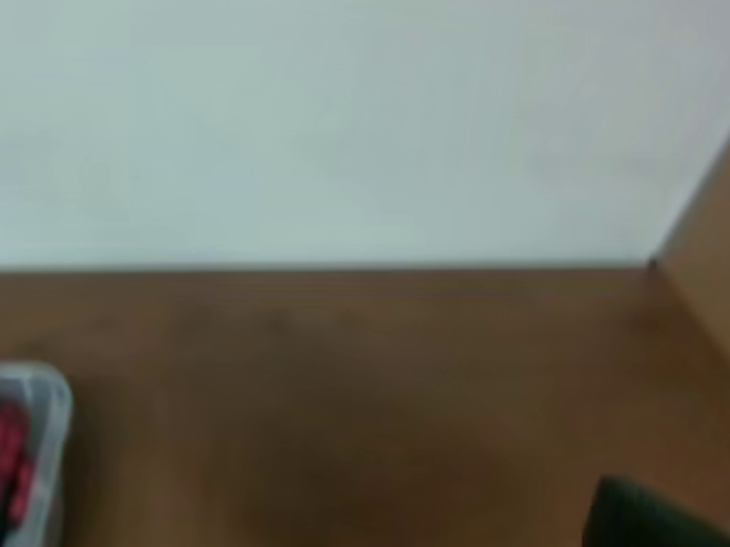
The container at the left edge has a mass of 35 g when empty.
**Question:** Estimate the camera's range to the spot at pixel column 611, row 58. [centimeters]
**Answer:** I'd say 62.9 centimeters.

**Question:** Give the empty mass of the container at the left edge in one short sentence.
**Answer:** The container's empty mass is 35 g.

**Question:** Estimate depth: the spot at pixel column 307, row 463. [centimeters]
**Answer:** Its depth is about 54.6 centimeters.

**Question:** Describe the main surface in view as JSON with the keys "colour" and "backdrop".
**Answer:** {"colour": "brown", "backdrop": "plain pale wall"}

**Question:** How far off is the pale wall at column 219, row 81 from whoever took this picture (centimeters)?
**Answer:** Its depth is about 55.8 centimeters.

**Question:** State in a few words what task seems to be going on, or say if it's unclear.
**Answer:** Unclear; no action is visible.

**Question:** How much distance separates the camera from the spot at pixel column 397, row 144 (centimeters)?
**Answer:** It's roughly 64.0 centimeters from the lens.

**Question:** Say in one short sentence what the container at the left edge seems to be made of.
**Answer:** It seems to be made of plastic.

